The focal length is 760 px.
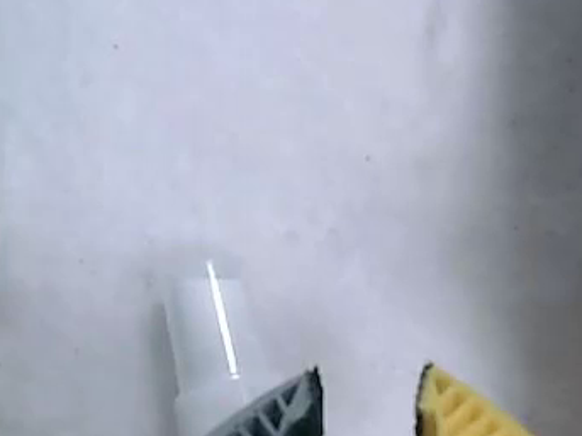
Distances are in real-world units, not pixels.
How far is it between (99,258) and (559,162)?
0.339ft

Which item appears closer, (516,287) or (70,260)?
(516,287)

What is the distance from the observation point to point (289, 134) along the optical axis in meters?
0.17

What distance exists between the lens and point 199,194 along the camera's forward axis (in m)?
0.18

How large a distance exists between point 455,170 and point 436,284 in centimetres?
2.5

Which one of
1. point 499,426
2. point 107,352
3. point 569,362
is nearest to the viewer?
point 499,426

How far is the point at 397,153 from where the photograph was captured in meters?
0.17

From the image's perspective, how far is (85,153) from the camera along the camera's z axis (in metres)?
0.18

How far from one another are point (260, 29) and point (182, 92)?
0.90 inches

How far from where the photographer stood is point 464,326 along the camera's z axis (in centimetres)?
15.7

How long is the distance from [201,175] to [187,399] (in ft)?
0.17

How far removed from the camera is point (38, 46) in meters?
0.19

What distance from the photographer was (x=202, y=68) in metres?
0.18

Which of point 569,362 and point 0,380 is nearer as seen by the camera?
point 569,362

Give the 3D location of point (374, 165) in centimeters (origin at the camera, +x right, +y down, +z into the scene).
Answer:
(1.8, -1.2, 16.9)

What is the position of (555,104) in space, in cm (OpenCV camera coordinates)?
(5.8, -2.5, 16.4)

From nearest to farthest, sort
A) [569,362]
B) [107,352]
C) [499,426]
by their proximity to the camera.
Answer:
[499,426] < [569,362] < [107,352]

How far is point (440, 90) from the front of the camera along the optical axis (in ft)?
0.56

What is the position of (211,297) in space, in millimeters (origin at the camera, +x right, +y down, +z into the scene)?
(-16, 16, 157)

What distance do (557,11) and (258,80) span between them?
69mm

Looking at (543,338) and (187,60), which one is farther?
(187,60)

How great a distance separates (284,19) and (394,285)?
0.07 meters

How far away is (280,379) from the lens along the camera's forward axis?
6.36 inches
